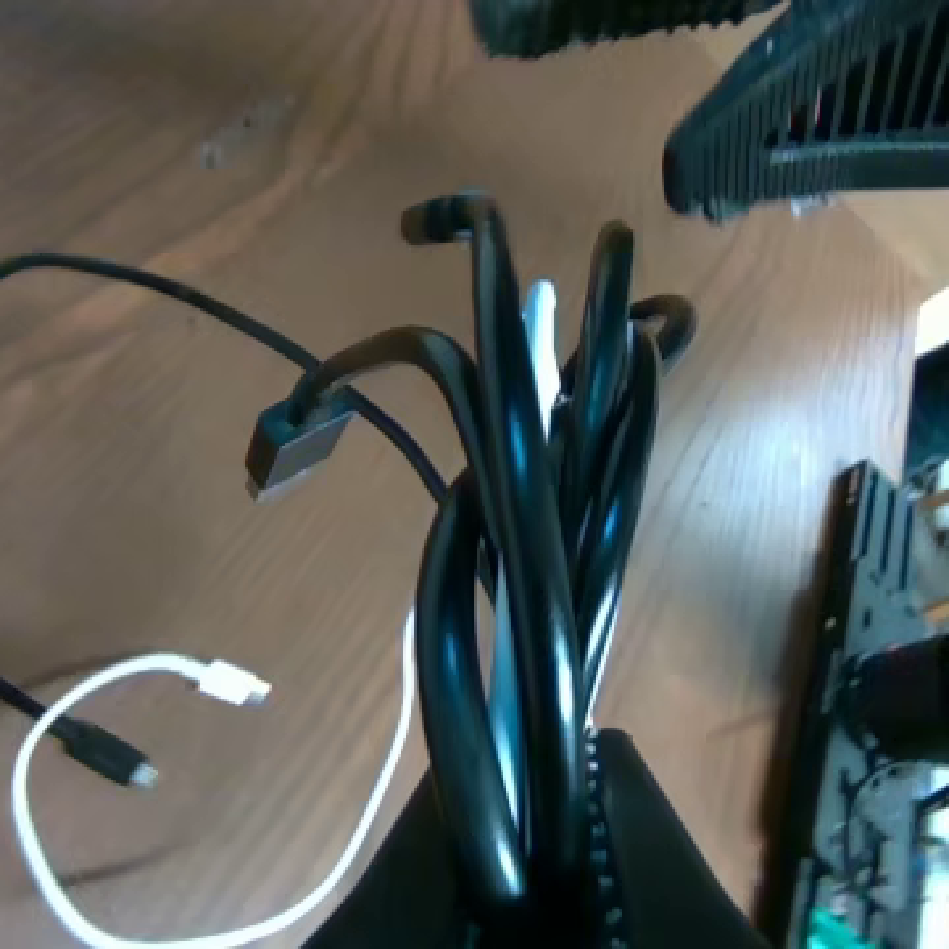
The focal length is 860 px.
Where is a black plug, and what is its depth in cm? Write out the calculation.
Position in the image: (96, 747)
Edge pixels: (57, 725), (152, 782)
Apparent size = sqrt((152 - 57)^2 + (782 - 725)^2) = 111 px
Real size ≈ 3.6 cm
Depth = focal length * real size / apparent size = 860 * 3.6 / 111 = 27.9 cm
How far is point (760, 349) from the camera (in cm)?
64.0
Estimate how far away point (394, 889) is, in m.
0.061
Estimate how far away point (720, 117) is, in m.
0.119
